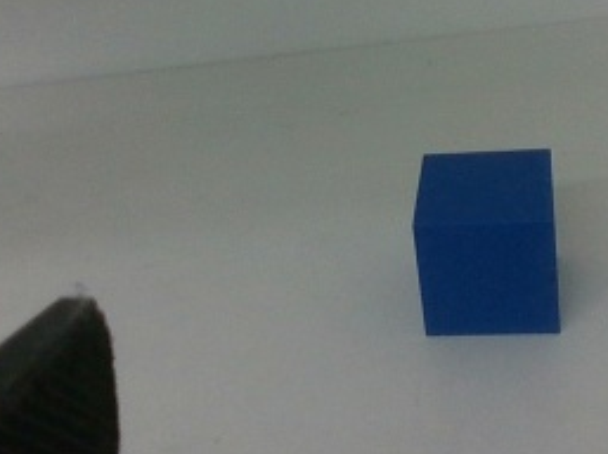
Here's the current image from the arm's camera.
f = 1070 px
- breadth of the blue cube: 5 cm.
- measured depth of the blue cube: 37 cm.
